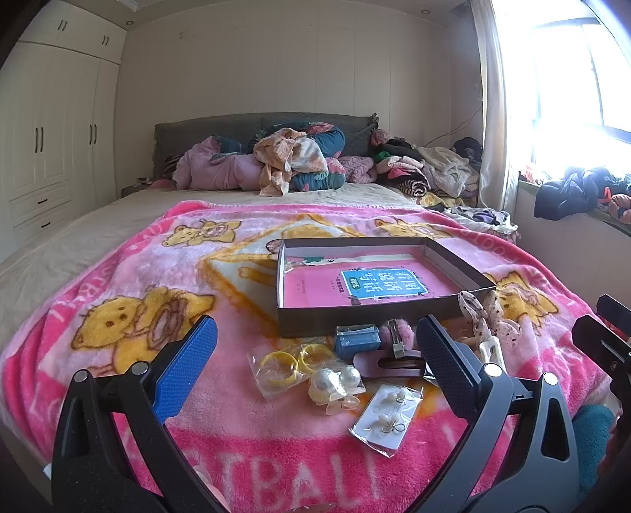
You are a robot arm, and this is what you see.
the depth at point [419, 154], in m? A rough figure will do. 1.8 metres from the camera.
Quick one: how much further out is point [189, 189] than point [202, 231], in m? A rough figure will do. Around 0.9 metres, I think.
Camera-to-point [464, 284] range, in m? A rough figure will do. Point [464, 284] sits about 0.3 metres away.
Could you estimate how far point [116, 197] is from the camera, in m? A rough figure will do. 2.1 metres.
